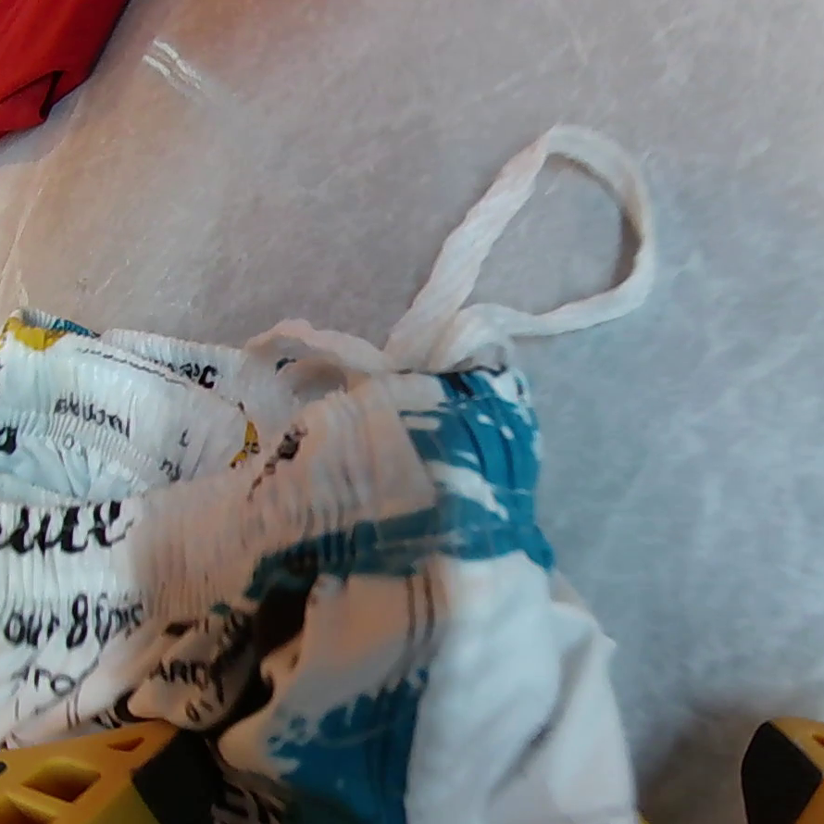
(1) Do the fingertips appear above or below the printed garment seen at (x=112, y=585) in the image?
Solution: below
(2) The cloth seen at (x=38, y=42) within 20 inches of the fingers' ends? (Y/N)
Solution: Y
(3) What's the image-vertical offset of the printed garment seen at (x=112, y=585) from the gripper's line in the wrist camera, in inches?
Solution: 0.8 inches up
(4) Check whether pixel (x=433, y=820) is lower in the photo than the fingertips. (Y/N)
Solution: Y
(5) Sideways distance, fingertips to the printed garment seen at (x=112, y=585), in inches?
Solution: 2.1 inches left
